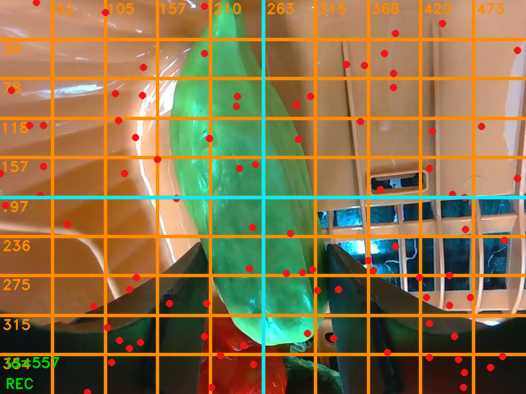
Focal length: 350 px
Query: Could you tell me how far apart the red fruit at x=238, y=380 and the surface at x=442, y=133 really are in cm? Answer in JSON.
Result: {"value_cm": 14.1}
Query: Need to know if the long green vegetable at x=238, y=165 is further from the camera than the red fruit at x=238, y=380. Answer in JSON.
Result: {"value": false}
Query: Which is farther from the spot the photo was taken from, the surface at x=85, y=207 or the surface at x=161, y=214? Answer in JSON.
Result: {"value": "surface at x=161, y=214"}
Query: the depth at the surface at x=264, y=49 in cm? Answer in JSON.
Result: {"value_cm": 14.5}
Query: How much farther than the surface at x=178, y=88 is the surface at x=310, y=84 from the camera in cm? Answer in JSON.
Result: {"value_cm": 2.8}
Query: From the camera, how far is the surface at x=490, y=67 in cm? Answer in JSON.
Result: {"value_cm": 13.0}
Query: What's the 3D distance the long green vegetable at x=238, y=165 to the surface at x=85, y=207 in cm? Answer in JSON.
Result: {"value_cm": 7.4}
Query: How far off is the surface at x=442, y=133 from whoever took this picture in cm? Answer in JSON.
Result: {"value_cm": 14.2}
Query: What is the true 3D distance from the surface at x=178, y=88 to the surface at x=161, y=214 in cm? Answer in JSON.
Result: {"value_cm": 8.5}
